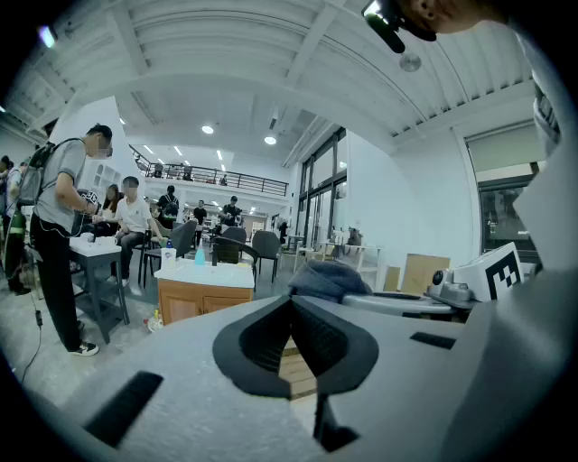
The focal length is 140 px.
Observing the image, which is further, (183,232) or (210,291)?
(183,232)

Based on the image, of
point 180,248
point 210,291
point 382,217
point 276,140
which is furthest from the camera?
point 276,140

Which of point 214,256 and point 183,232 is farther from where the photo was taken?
point 183,232

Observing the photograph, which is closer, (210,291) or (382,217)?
(210,291)

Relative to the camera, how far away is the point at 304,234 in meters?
5.317

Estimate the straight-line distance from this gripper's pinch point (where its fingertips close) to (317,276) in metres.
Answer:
0.045

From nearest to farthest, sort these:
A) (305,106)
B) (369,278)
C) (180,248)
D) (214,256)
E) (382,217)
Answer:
1. (214,256)
2. (180,248)
3. (305,106)
4. (369,278)
5. (382,217)

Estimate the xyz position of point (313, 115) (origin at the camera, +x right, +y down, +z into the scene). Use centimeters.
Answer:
(85.5, -395.0, 391.0)

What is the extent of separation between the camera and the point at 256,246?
2017 mm

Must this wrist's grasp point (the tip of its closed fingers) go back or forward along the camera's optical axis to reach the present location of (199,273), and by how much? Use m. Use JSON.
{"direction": "forward", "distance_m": 0.651}

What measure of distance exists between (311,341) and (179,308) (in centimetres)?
95.3

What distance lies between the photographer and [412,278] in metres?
1.480

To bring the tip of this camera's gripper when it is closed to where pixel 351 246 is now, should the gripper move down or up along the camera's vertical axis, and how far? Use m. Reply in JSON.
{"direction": "down", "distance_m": 0.196}

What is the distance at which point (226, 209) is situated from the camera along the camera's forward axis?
333.4 cm

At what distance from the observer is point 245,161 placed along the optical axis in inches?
237.32

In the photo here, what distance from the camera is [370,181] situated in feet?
7.860

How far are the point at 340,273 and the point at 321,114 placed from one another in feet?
6.638

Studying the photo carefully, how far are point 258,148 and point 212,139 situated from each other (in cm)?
213.8

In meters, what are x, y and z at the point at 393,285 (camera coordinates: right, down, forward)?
(1.578, 0.861, 1.689)

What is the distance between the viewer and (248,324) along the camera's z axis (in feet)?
0.207

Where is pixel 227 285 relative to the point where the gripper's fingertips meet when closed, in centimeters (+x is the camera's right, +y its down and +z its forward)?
(-36.7, 27.5, 60.7)

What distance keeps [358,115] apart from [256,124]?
4456 mm

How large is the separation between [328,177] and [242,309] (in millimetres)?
4832

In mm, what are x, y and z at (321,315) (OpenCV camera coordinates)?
(20, 53, 74)

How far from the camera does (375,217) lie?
88.53 inches

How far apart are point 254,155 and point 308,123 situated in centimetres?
305.7

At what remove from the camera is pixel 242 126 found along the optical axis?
4502 mm
